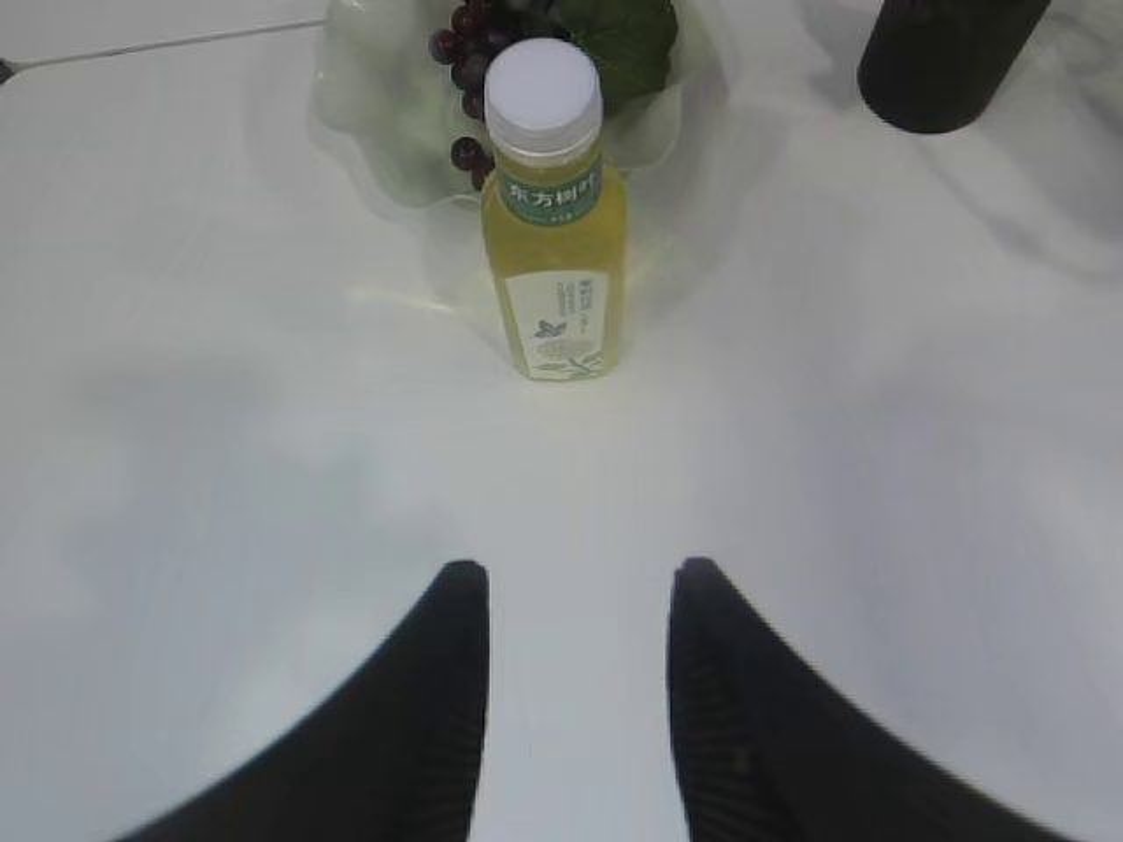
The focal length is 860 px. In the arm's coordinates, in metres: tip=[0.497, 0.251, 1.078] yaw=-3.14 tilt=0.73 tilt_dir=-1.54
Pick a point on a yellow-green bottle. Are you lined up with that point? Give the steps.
Yellow-green bottle: at (551, 227)
Going straight down, the gripper lands at: (585, 694)
Gap right in the picture ≈ -0.013 m
Gap up in the picture ≈ 0.167 m
Picture right, in the arm's axes = (cos(yaw), sin(yaw)) = (cos(-3.14), sin(-3.14)) = (-1.000, -0.002)
Picture up, in the arm's axes = (-sin(yaw), cos(yaw)) = (0.002, -1.000)
Move = gap right × picture right + gap up × picture up = -0.013 × (-1.000, -0.002) + 0.167 × (0.002, -1.000) = (0.013, -0.167) m
Goal = tip + move = (0.497, 0.251) + (0.013, -0.167) = (0.510, 0.084) m
Length of the move = √(0.013² + (-0.167)²) = 0.168 m
Lined up (within 0.02 m)? 0.168 ≥ 0.02, so no
